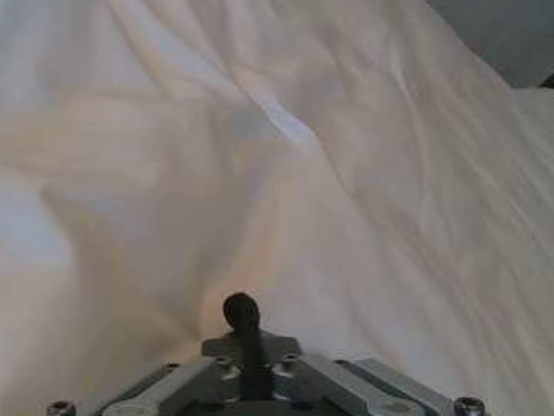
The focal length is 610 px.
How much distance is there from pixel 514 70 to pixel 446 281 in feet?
11.945

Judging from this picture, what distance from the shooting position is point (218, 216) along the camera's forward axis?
0.839 feet

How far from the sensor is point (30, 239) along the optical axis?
18.4 cm

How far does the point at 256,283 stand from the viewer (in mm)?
251

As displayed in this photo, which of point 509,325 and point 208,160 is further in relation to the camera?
point 509,325

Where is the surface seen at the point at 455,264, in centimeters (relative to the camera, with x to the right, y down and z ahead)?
(11.9, 3.8, 42.5)

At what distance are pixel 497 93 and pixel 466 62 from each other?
5.76 inches

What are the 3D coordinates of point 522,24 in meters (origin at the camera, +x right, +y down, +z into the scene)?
(1.346, -1.017, 3.531)

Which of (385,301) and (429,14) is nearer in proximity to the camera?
(385,301)

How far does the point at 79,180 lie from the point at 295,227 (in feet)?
0.361

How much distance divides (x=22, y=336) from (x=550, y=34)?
3.879 m

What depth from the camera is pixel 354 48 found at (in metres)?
0.635

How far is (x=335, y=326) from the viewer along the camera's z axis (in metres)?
0.256

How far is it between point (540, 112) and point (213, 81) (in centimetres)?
142.0

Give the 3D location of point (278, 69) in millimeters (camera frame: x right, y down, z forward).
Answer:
(1, -96, 425)

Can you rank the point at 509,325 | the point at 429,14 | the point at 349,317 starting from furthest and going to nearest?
the point at 429,14 > the point at 509,325 > the point at 349,317

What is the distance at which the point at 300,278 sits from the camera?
0.263 metres

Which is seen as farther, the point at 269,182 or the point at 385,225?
the point at 385,225

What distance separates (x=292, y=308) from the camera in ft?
0.822

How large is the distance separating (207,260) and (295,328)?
0.044 meters

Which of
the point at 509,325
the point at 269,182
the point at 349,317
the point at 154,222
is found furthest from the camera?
the point at 509,325

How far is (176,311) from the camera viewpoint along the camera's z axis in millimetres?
215

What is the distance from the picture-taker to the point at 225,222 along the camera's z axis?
0.258m
